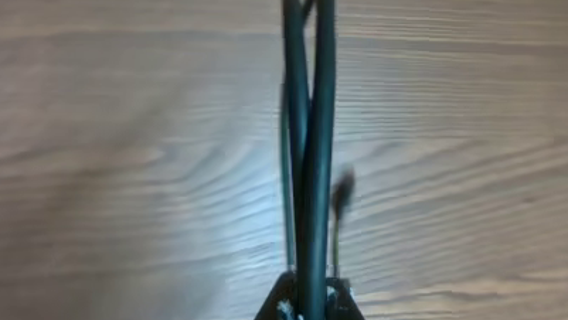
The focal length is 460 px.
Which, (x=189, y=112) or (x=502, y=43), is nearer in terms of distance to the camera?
(x=189, y=112)

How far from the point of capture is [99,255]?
0.32 meters

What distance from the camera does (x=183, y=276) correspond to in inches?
12.89

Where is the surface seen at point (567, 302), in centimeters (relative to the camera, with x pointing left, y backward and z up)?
(-25.2, -39.7, -12.7)

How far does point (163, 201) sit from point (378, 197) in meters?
0.17

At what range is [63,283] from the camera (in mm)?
310

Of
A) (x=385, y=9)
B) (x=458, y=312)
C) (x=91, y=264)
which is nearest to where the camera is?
(x=91, y=264)

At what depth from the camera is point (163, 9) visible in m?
0.35

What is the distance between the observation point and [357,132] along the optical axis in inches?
14.72

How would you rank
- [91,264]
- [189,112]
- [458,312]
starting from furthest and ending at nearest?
[458,312]
[189,112]
[91,264]

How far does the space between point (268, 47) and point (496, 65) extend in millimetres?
219

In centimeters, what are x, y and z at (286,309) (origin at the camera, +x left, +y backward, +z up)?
(-0.1, -7.7, -2.4)

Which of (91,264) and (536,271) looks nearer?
(91,264)

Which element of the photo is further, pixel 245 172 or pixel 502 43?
pixel 502 43

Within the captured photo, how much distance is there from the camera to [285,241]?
13.68 inches

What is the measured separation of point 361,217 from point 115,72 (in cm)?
21.4

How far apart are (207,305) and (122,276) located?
60 millimetres

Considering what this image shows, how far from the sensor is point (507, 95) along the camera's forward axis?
416mm

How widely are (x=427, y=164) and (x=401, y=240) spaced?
0.222 feet

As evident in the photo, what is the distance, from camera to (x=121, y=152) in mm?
330

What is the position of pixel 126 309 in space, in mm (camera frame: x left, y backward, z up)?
(103, -317, -98)

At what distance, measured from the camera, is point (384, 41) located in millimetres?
393

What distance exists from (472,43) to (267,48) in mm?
197
